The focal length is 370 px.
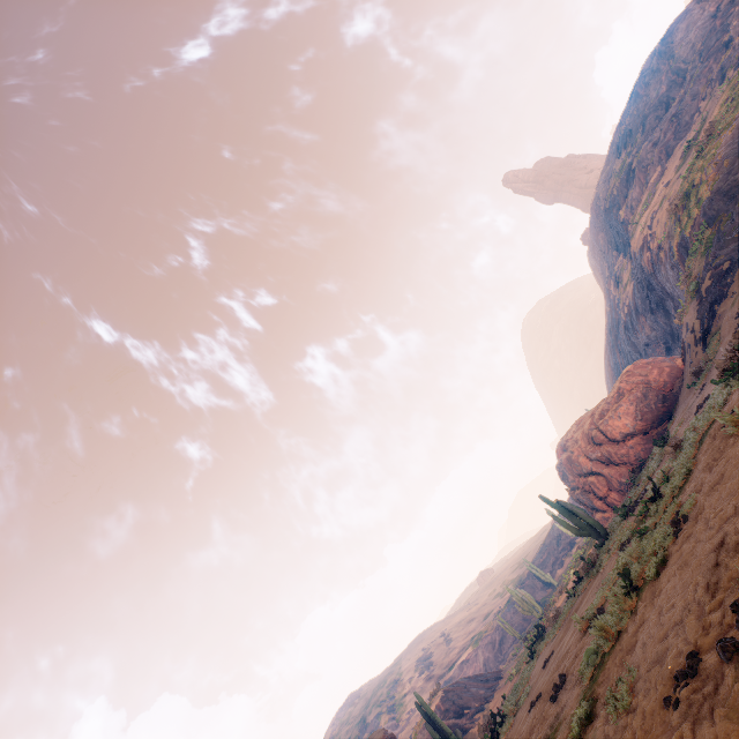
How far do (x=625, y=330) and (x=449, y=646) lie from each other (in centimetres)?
5697

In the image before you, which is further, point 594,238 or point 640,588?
point 594,238

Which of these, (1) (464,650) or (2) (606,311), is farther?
(2) (606,311)

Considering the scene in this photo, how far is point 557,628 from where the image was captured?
46.1ft

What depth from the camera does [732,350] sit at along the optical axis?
395 inches

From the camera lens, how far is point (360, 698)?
7206 cm

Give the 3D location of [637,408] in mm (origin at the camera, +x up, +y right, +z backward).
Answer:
(-2264, 15712, -21625)

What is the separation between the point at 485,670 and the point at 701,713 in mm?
61012

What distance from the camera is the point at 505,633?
5094 cm

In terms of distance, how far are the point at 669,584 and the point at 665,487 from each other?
16.6ft

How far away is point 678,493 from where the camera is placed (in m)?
8.02

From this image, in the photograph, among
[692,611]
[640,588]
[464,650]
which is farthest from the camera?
[464,650]

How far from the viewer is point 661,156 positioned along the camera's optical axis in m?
42.0

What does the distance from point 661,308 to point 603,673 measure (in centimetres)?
4129

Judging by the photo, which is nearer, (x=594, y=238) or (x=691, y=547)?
(x=691, y=547)

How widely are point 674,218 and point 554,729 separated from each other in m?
32.3

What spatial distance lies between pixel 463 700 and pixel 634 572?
29447 millimetres

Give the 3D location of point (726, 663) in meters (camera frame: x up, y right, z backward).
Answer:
(-2.18, 2.65, -2.74)

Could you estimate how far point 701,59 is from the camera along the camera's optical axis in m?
40.3

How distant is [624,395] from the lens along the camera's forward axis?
22562mm

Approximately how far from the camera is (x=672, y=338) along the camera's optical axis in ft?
121

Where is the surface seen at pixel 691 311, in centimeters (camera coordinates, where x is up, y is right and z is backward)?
(323, 1783, -2048)

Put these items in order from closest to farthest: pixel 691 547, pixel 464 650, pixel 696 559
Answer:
pixel 696 559, pixel 691 547, pixel 464 650
